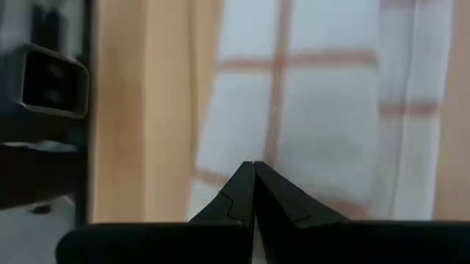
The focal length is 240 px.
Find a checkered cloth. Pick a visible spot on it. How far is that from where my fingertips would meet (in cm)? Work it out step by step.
Where the fingertips would meet: at (257, 173), depth ~ 10.9 cm
Checkered cloth: at (366, 133), depth ~ 11.4 cm
Forward = object depth - fingertip depth = 11.4 - 10.9 = 0.5 cm
Right of the fingertips ~ 5.3 cm
Down from the fingertips ~ -1.8 cm
Straight-line distance = sqrt(forward**2 + right**2 + down**2) = sqrt(0.5**2 + 5.3**2 + (-1.8)**2) = 5.6 cm
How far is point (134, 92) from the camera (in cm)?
16.9
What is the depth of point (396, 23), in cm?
11.6
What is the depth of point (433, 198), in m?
0.106
